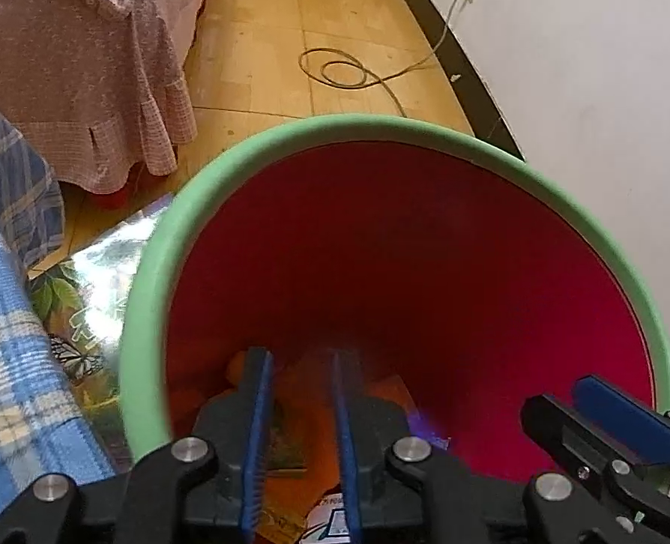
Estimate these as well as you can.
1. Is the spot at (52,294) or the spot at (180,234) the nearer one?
The spot at (180,234)
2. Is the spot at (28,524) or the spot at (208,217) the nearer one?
The spot at (28,524)
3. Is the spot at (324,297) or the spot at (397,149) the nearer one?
The spot at (397,149)
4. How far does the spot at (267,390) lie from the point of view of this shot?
Approximately 0.101 meters
